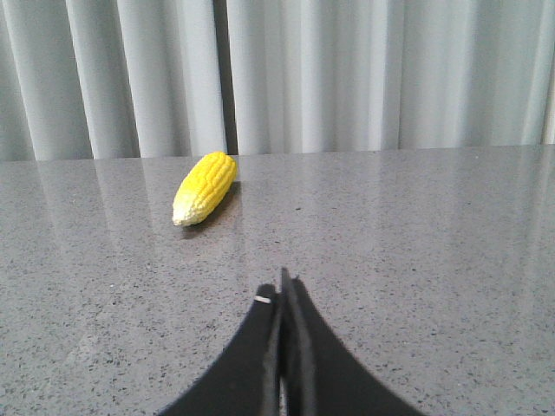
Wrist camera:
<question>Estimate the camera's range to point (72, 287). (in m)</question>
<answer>0.342 m</answer>
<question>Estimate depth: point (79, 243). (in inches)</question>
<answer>16.5 in</answer>
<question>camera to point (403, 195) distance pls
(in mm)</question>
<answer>512 mm</answer>
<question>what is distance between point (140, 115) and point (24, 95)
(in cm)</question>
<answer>19.1 cm</answer>
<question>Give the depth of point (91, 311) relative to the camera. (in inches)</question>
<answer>12.2 in</answer>
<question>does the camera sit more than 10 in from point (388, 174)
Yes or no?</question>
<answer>yes</answer>
